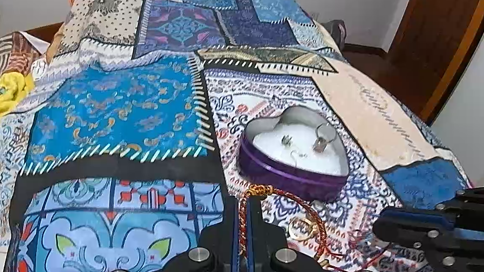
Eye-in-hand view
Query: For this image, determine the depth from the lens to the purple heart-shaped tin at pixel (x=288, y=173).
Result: 20.4 cm.
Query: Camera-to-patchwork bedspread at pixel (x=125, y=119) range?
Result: 25.9 cm.
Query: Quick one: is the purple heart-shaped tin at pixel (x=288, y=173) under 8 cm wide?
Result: No.
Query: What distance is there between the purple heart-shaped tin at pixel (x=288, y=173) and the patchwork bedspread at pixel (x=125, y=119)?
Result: 17.9 cm.
